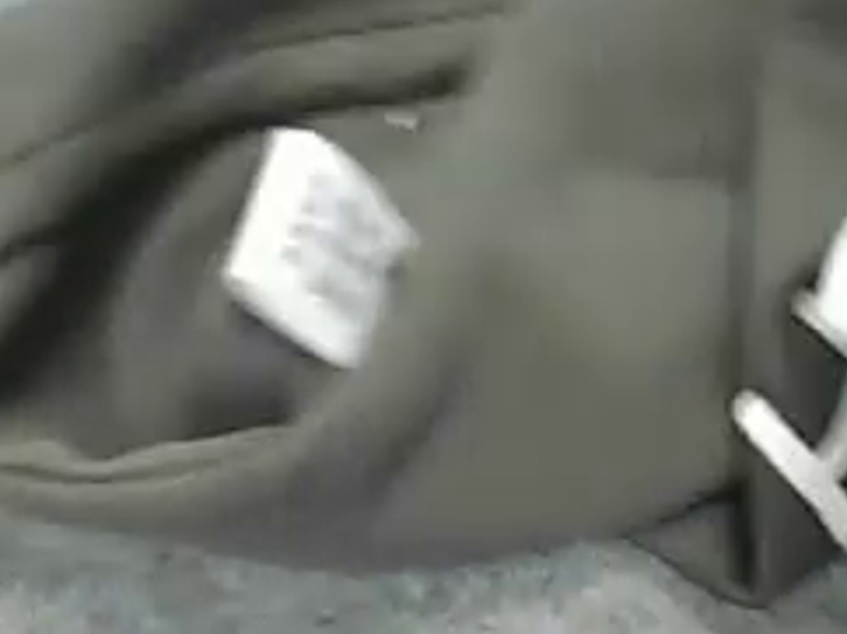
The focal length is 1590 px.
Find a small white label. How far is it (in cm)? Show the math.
Location: (316, 246)
Edge pixels: (277, 334), (353, 161)
Apparent size = sqrt((353 - 277)**2 + (334 - 161)**2) = 189 px
Actual size ~ 1.5 cm
Distance from the camera = focal length * actual size / apparent size = 1590 * 1.5 / 189 = 12.6 cm
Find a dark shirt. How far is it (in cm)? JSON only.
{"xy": [470, 313], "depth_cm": 13.1}
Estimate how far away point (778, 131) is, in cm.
13.3
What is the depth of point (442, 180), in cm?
13.6
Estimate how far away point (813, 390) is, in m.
0.14
